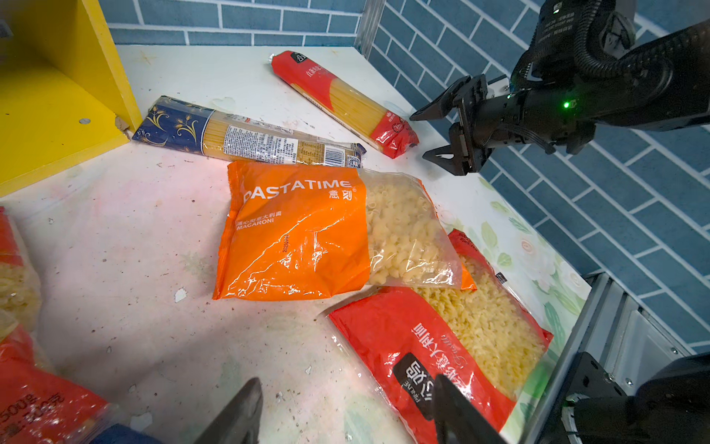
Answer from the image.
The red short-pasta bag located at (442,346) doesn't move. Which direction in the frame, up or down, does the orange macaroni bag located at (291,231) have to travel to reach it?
down
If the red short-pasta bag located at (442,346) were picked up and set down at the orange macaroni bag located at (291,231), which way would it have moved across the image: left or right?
left
